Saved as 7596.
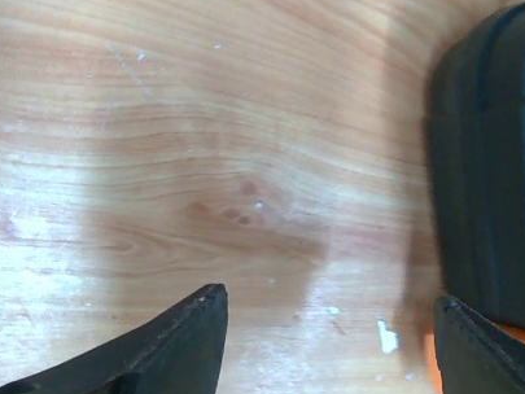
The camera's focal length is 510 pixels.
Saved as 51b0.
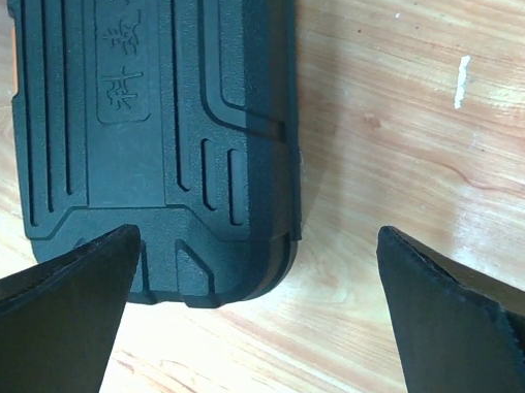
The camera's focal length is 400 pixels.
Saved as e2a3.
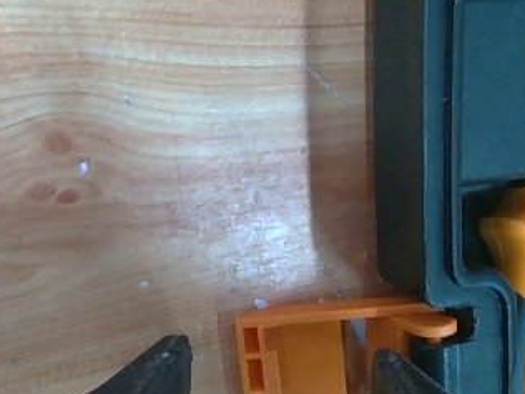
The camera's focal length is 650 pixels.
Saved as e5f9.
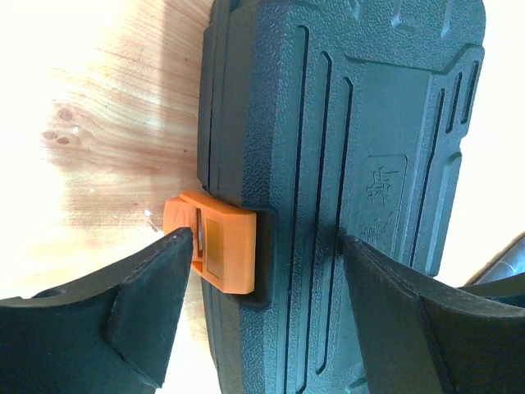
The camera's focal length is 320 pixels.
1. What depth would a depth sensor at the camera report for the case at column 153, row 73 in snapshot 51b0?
That's 177 mm.
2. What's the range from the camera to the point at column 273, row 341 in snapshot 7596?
Around 191 mm.
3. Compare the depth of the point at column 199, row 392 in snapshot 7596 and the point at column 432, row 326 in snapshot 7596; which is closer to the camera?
The point at column 199, row 392 in snapshot 7596 is the nearer one.
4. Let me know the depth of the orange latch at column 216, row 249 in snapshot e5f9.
I'd estimate 133 mm.
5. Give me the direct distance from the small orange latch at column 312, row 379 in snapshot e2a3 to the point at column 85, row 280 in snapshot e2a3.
They're about 59 mm apart.
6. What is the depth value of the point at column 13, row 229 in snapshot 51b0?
Around 297 mm.
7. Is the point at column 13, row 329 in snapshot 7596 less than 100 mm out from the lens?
No.
